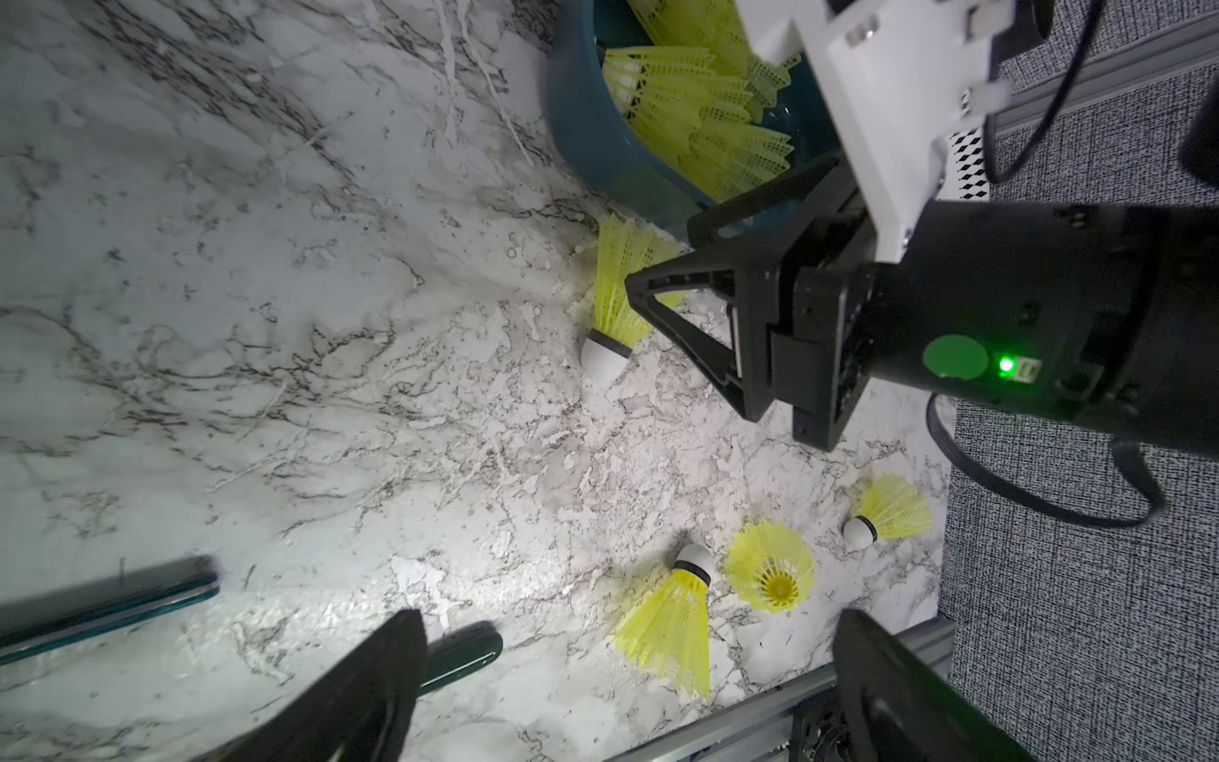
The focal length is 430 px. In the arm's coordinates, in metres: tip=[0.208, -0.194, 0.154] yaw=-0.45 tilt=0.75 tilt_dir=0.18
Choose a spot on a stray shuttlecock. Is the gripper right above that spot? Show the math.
Stray shuttlecock: pixel (603, 360)
Spot straight below the gripper: (446, 483)
Gap right in the image ≈ 0.074 m
Gap up in the image ≈ 0.056 m
Image right, in the arm's axes = (cos(yaw), sin(yaw)) = (cos(-0.45), sin(-0.45)) = (0.900, -0.435)
Image up, in the arm's axes = (-sin(yaw), cos(yaw)) = (0.435, 0.900)
Move = gap right * image right + gap up * image up = 0.074 * (0.900, -0.435) + 0.056 * (0.435, 0.900) = (0.091, 0.018) m
New position = tip + move = (0.208, -0.194) + (0.091, 0.018) = (0.299, -0.176) m
Distance to move = sqrt(0.091^2 + 0.018^2) = 0.093 m
Lined up (within 0.02 m)? 0.093 >= 0.02, so no
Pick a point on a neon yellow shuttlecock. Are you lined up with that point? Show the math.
Neon yellow shuttlecock: pixel (768, 564)
Spot straight below the gripper: (446, 483)
Gap right in the image ≈ 0.231 m
Gap up in the image ≈ -0.093 m
Image right, in the arm's axes = (cos(yaw), sin(yaw)) = (cos(-0.45), sin(-0.45)) = (0.900, -0.435)
Image up, in the arm's axes = (-sin(yaw), cos(yaw)) = (0.435, 0.900)
Move = gap right * image right + gap up * image up = 0.231 * (0.900, -0.435) + (-0.093) * (0.435, 0.900) = (0.167, -0.184) m
New position = tip + move = (0.208, -0.194) + (0.167, -0.184) = (0.375, -0.378) m
Distance to move = sqrt(0.167^2 + (-0.184)^2) = 0.248 m
Lined up (within 0.02 m)? 0.248 >= 0.02, so no
